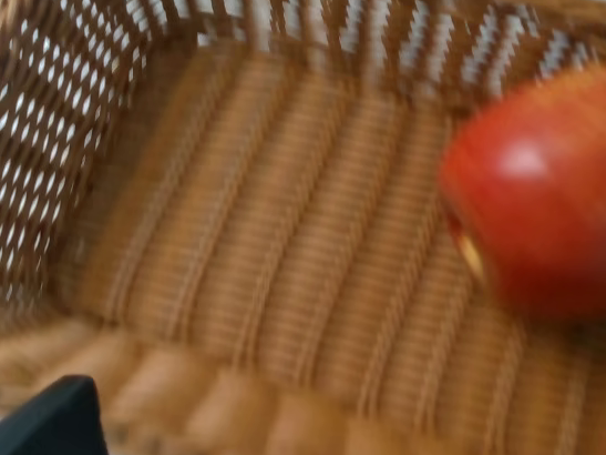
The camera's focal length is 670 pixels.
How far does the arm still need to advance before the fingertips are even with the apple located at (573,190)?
About 9.6 cm, forward only.
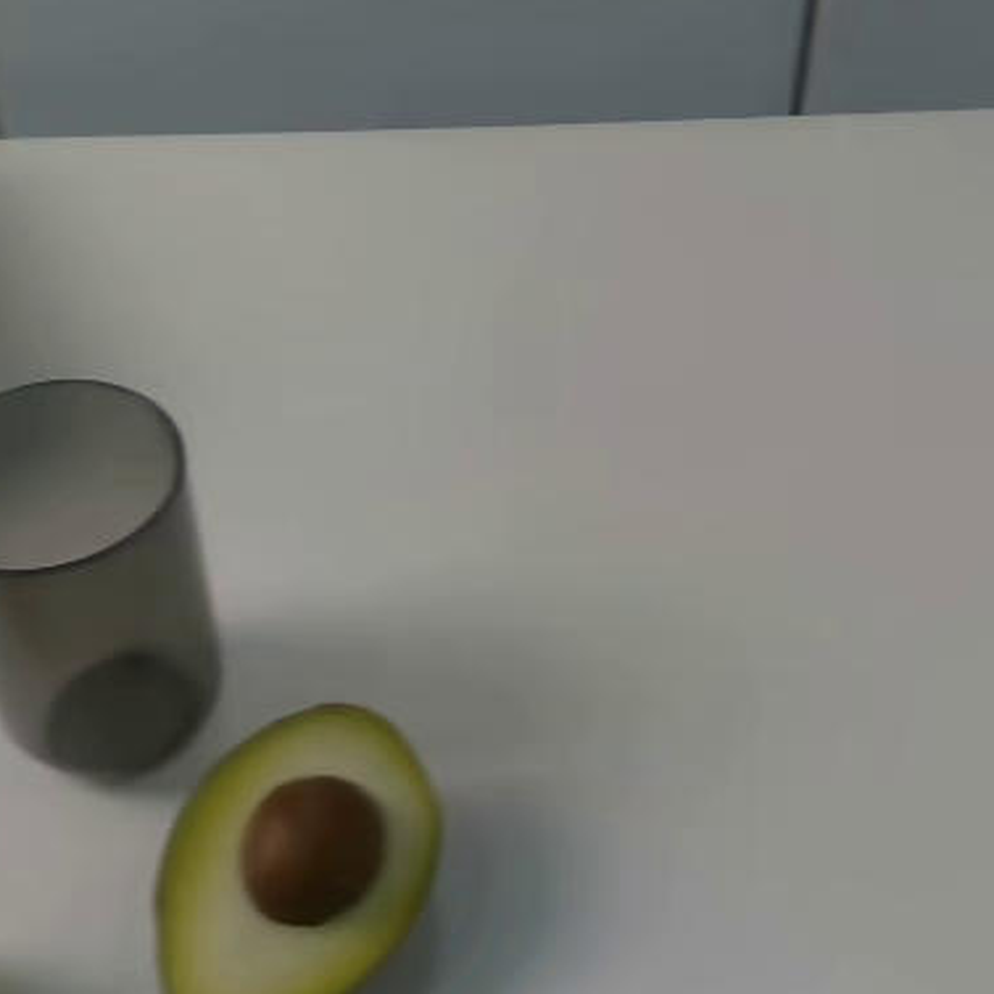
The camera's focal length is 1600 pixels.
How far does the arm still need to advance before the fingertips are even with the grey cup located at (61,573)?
About 25.6 cm, forward only.
